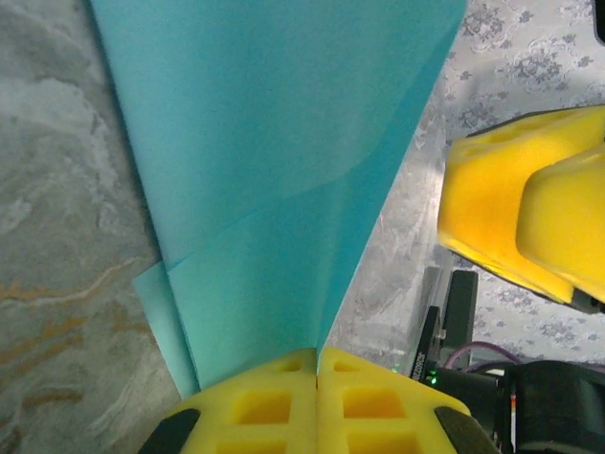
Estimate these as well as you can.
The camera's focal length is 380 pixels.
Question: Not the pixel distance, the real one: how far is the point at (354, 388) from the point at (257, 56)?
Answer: Approximately 7.1 cm.

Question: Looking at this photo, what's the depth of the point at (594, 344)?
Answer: Approximately 58.5 cm.

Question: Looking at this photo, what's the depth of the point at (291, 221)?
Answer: Approximately 9.9 cm.

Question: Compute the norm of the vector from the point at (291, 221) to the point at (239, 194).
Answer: Approximately 1.9 cm.

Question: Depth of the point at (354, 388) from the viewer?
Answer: Approximately 7.0 cm.

